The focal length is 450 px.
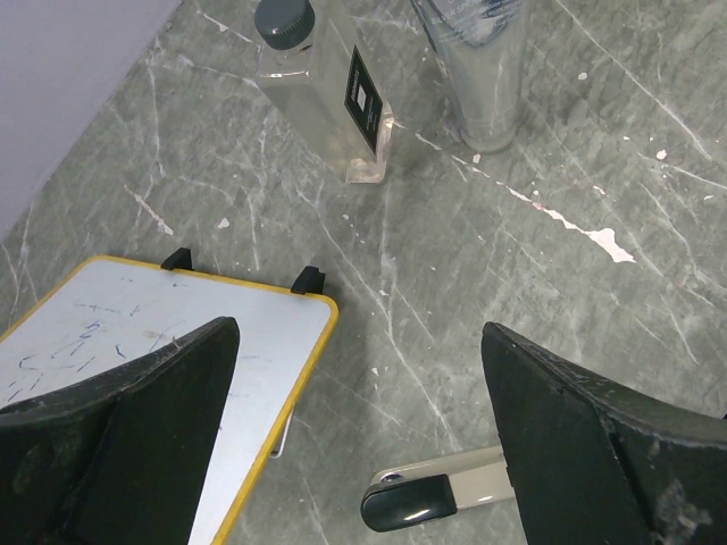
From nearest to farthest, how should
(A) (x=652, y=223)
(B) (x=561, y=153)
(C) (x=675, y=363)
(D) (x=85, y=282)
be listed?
1. (C) (x=675, y=363)
2. (A) (x=652, y=223)
3. (B) (x=561, y=153)
4. (D) (x=85, y=282)

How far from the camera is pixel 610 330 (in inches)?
13.00

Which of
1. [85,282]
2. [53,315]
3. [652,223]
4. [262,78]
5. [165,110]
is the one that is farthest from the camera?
[165,110]

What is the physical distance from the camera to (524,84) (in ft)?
1.293

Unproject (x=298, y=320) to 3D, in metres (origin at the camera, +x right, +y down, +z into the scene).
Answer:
(-0.052, 0.037, 0.362)

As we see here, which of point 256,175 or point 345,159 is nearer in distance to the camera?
point 345,159

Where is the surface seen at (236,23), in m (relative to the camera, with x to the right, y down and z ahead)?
(-0.149, -0.299, 0.522)

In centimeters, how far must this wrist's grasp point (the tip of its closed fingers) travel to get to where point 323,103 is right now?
20.0

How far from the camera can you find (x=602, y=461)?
0.074 m

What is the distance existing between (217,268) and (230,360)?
0.328 meters

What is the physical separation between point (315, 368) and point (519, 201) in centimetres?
22.8

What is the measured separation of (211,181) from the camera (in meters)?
0.481

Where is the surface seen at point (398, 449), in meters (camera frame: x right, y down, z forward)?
(0.029, 0.140, 0.359)

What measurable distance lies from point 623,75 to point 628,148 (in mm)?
67

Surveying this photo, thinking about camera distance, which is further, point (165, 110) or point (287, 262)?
point (165, 110)

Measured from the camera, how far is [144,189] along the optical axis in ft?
1.672

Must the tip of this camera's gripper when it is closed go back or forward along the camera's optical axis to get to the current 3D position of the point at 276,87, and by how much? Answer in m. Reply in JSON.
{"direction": "forward", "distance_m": 0.136}

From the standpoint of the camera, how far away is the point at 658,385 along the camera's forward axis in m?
0.313

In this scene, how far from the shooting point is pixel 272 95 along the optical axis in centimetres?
29.4

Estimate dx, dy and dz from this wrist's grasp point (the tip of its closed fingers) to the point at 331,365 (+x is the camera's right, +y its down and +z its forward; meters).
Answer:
(-0.029, 0.060, 0.243)

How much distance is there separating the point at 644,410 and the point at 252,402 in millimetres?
278

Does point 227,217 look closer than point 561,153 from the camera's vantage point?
No

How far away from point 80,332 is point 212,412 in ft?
1.106

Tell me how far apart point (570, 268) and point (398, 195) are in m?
0.160

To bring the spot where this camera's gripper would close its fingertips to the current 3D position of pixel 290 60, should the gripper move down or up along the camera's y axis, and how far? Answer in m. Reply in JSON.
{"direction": "up", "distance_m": 0.152}

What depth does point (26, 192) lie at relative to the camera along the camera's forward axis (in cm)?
56.0

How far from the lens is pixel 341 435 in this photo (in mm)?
376
